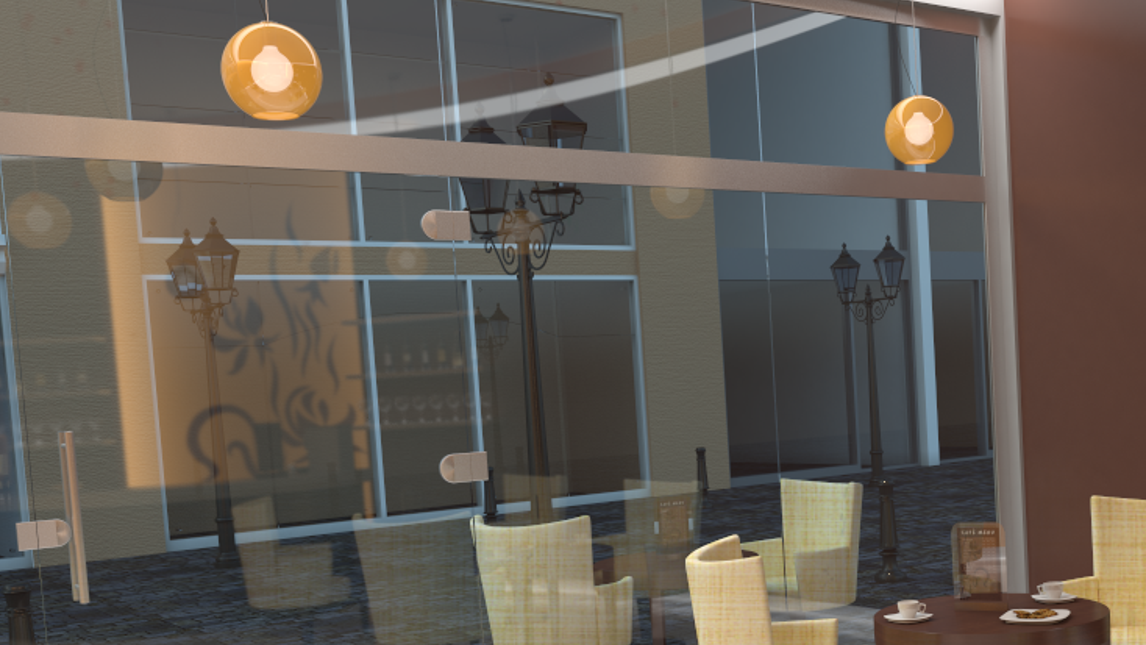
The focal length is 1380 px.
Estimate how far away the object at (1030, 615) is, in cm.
498.1
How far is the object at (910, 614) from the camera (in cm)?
510.4
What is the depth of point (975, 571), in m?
5.190
